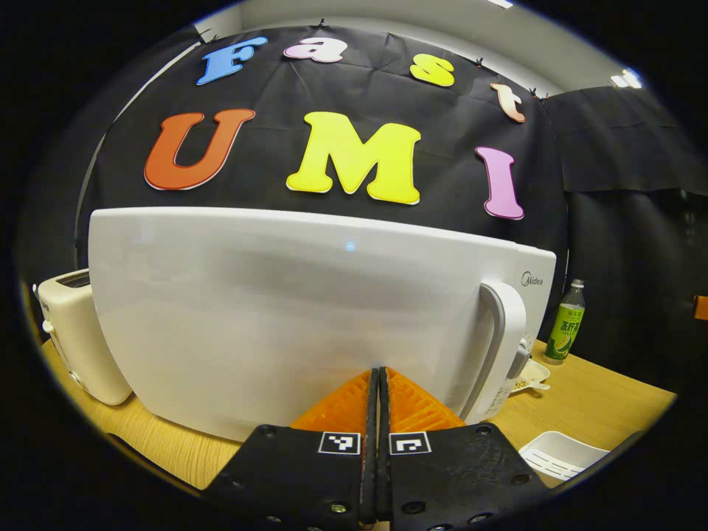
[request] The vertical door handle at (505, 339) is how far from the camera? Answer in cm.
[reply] About 11.0 cm.
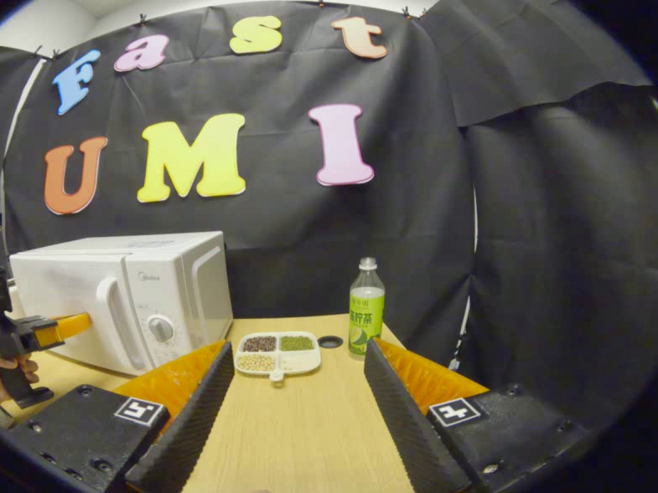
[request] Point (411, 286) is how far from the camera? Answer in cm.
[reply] About 80.1 cm.
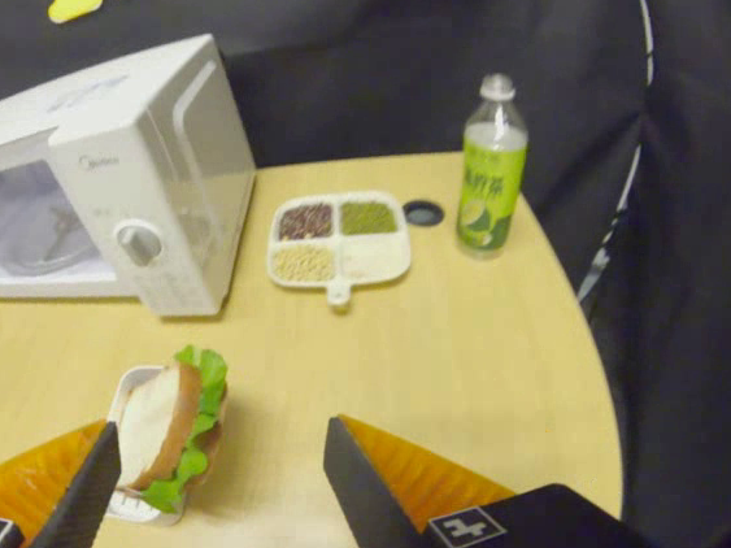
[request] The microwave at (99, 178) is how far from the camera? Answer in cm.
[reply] About 26.1 cm.
